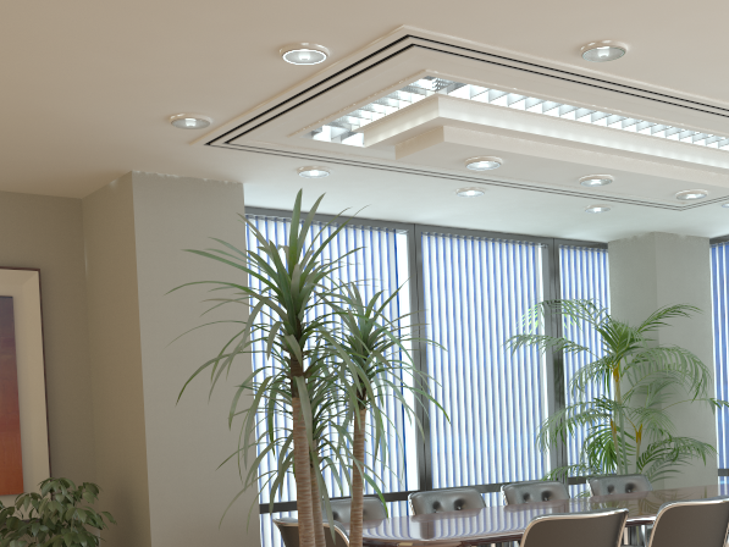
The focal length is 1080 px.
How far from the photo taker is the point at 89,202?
26.0ft

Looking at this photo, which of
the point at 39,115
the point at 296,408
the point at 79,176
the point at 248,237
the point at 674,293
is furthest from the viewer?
the point at 674,293

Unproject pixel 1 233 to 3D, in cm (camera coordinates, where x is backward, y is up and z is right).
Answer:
(-771, 24, -246)

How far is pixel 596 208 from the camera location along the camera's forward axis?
8.80 metres

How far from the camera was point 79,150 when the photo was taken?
679cm

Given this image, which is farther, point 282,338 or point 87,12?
point 87,12

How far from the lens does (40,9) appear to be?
4.68 metres

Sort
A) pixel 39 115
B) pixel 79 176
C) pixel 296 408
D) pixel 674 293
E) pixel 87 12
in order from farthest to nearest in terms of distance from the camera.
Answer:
pixel 674 293 → pixel 79 176 → pixel 39 115 → pixel 87 12 → pixel 296 408

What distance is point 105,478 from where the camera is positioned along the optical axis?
7.63m

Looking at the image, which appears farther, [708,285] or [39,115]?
[708,285]

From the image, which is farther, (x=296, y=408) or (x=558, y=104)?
(x=558, y=104)

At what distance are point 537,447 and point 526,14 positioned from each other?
5842 mm

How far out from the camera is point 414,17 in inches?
190

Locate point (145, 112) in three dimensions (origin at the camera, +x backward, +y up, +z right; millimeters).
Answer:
(-6078, 830, -1152)

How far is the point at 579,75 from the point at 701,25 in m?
0.76

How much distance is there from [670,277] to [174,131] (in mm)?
5455

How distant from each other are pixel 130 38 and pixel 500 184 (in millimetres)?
3569

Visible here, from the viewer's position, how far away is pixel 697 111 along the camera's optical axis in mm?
6232

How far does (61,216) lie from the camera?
796 cm

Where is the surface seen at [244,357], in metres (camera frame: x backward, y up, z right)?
(-7.53, -0.58, -0.82)

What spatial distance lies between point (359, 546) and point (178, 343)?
4.04m

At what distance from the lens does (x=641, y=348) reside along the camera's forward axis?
10072 millimetres

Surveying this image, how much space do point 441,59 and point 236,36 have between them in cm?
96
